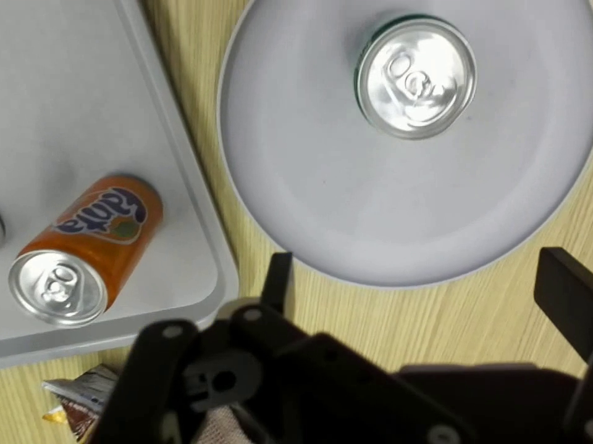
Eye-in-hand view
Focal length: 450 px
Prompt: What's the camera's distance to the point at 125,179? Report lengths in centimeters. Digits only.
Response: 33.7

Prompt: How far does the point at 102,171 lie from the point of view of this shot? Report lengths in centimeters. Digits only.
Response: 34.3

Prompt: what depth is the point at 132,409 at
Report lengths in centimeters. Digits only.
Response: 8.4

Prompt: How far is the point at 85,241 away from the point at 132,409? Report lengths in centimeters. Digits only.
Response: 20.4

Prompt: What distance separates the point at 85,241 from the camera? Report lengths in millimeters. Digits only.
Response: 266

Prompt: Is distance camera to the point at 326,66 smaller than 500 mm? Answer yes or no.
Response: yes

